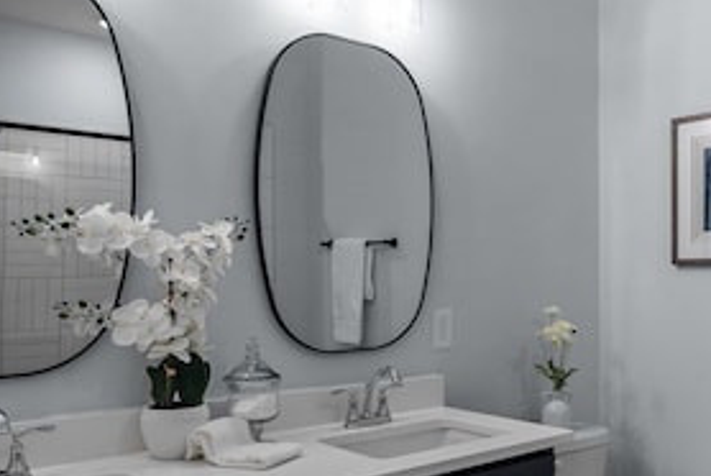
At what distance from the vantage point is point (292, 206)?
2227 millimetres

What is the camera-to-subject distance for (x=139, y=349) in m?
1.90

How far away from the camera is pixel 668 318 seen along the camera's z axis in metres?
2.72

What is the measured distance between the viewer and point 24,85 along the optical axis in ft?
6.22

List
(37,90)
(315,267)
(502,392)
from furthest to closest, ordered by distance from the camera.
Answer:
(502,392)
(315,267)
(37,90)

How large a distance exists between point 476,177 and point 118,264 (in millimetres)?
1204

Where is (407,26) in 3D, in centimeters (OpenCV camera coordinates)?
(18, -65, 248)

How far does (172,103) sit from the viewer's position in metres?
2.07

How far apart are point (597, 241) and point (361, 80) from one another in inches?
47.8

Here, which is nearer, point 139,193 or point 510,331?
point 139,193

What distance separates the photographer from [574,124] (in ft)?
9.65

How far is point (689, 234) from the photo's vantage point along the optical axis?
2.65 m

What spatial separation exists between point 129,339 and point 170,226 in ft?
1.10

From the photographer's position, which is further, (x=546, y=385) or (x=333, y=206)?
(x=546, y=385)

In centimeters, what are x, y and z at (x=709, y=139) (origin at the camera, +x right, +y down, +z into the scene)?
(125, -35, 260)

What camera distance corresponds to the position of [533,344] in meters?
2.76

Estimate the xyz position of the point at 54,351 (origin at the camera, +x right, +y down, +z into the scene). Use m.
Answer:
(-0.64, 0.26, 1.87)

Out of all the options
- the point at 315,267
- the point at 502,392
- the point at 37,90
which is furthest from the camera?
the point at 502,392

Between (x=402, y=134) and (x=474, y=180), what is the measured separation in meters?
0.33

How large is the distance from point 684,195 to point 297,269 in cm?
143

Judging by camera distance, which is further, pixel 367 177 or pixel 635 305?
pixel 635 305

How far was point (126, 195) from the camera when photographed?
1.98m

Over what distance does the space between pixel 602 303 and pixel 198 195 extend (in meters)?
1.67
